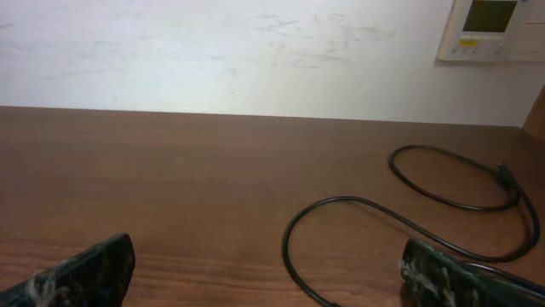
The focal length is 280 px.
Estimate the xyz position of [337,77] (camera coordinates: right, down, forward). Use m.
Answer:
(0.143, -0.159, 0.583)

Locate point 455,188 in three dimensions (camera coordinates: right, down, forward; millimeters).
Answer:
(281, 54, 416)

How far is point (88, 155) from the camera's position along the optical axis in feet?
1.52

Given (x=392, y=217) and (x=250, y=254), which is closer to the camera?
(x=250, y=254)

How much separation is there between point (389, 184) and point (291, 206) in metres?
0.16

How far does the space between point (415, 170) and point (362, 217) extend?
0.17m

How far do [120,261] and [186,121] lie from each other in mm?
535

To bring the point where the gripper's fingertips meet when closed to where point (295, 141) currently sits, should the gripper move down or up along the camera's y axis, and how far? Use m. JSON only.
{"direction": "up", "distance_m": 0.056}

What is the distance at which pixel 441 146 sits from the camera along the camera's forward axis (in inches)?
20.97

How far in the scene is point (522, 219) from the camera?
0.36 meters

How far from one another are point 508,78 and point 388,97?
243 mm

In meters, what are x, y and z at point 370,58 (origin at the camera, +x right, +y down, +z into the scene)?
(0.206, -0.191, 0.561)

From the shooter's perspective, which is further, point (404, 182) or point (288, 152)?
point (288, 152)

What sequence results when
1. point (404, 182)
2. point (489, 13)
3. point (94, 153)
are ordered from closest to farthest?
point (404, 182) → point (94, 153) → point (489, 13)

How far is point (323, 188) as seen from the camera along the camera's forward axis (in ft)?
1.34

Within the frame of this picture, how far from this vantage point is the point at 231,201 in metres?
0.38

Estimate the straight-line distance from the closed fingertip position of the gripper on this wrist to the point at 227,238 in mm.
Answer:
238

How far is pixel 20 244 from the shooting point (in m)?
0.30

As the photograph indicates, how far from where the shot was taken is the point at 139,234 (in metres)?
0.32

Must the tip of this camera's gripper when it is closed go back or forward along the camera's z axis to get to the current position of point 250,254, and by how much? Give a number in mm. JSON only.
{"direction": "forward", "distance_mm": 204}

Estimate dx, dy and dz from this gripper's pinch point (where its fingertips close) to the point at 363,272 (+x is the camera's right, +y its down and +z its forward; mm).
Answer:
(97, 89, 190)

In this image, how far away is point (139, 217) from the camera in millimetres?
343

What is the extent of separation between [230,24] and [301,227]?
0.41 metres

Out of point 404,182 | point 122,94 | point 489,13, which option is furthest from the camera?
point 122,94

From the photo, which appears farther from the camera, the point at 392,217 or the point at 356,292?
the point at 392,217

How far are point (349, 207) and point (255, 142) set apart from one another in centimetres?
22.1

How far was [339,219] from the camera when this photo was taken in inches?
13.83
